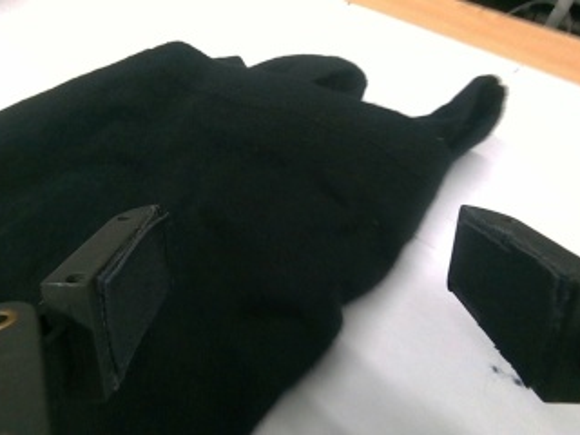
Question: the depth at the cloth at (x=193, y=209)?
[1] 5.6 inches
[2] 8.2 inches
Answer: 1

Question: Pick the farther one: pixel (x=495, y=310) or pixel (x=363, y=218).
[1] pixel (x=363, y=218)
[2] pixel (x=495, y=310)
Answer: 1

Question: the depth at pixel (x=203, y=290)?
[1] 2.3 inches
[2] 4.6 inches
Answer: 2

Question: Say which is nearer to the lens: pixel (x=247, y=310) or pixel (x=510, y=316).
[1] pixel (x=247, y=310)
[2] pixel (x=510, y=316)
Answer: 2

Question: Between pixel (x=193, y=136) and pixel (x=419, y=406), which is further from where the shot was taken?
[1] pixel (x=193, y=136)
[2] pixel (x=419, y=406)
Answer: 1

